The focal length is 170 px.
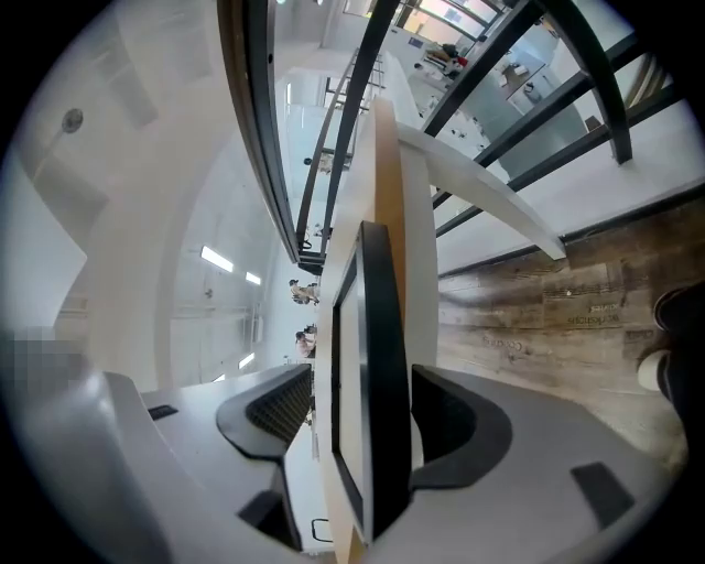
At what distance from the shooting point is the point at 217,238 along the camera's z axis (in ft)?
11.301

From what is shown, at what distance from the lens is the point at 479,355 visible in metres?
0.689

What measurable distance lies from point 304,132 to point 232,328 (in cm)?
654.6

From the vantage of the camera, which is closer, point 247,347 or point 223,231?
point 223,231

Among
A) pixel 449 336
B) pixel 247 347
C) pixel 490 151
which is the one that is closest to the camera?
pixel 490 151

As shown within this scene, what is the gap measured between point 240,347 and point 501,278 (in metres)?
6.899

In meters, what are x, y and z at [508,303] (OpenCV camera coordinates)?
(0.671, 0.088, 0.586)

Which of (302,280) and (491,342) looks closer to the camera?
(491,342)

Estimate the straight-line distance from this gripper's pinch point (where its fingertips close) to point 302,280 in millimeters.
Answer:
6970

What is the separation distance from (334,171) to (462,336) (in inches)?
39.01

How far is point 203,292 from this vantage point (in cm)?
307.6

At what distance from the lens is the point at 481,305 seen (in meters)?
0.729

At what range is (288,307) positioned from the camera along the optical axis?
6.400 m

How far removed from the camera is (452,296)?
37.24 inches

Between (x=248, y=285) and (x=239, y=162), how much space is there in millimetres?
4172

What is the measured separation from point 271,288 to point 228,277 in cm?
221.5

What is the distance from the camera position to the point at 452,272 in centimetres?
94.9

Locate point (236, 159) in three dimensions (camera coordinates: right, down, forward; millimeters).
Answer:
(-3347, -3454, 3345)

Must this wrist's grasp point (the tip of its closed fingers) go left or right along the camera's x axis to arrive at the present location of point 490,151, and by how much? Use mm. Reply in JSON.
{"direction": "right", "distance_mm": 346}

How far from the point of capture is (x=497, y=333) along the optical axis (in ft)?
2.029

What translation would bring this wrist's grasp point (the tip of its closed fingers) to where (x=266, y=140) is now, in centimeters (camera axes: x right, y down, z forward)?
(-19.8, -37.5, 16.9)

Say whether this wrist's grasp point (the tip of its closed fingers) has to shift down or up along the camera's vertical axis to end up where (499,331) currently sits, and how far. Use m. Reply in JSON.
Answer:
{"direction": "down", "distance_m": 0.164}

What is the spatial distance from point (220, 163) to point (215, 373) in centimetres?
543.3

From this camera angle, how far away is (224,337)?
3989 mm

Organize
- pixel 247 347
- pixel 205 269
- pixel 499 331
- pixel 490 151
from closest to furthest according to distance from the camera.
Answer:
pixel 490 151 < pixel 499 331 < pixel 205 269 < pixel 247 347

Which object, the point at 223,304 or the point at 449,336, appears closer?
the point at 449,336

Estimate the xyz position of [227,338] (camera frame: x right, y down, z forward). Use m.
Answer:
(-3.960, 1.679, 4.181)
